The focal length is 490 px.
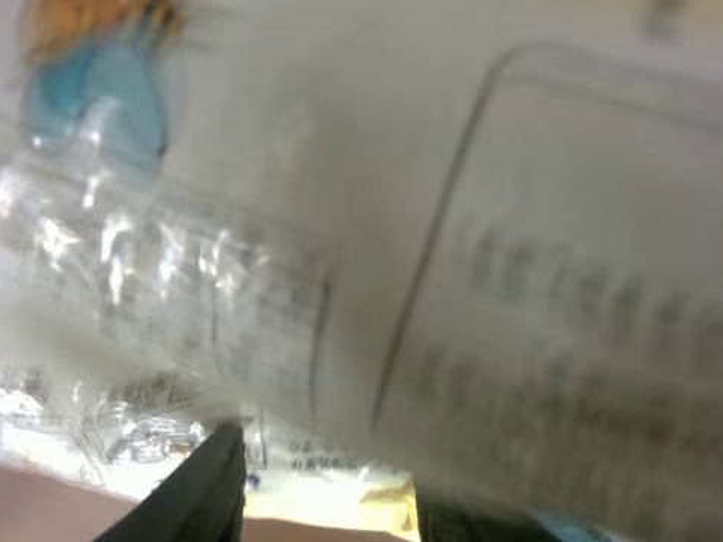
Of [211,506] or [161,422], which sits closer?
[211,506]

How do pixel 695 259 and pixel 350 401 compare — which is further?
pixel 350 401

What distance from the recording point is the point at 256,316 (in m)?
0.101

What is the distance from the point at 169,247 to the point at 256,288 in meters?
0.023

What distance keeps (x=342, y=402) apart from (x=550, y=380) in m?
0.040

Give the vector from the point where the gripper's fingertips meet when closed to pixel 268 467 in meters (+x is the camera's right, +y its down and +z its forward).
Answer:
(-0.013, 0.008, 0.009)

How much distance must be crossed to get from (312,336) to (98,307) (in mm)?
53

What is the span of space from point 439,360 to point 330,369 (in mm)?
22

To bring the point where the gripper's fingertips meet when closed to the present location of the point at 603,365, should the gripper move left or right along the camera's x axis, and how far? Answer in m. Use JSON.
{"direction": "right", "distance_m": 0.048}

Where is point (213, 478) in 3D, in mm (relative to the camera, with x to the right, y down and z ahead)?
(-22, 30, 70)

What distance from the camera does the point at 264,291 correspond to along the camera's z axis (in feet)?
0.328

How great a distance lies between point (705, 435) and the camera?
0.086 m

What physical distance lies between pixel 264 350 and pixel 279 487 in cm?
3.0

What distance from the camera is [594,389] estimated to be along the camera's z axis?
0.290 ft

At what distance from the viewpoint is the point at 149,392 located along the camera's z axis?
4.35 inches

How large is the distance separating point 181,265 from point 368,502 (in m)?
0.063

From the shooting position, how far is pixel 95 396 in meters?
0.113

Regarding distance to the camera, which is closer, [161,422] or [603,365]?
[603,365]

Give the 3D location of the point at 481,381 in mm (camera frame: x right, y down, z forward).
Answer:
(22, 21, 93)

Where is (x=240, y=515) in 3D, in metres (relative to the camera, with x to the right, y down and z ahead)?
(-0.023, 0.046, 0.089)

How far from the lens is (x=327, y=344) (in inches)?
3.89

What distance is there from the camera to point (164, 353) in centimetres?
11.1

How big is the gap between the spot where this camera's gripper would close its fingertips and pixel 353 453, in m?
0.009

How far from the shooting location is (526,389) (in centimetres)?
9.1
